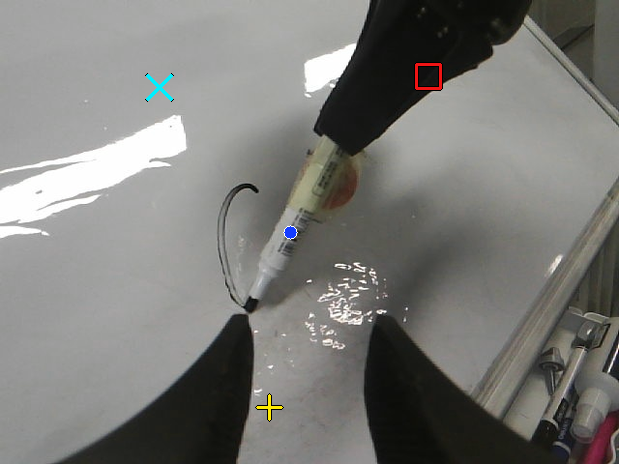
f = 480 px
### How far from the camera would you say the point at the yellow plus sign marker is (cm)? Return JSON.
{"value_cm": 22.1}

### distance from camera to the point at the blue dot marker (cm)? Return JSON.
{"value_cm": 24.1}

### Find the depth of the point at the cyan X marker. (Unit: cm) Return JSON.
{"value_cm": 27.2}

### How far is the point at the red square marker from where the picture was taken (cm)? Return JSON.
{"value_cm": 20.2}

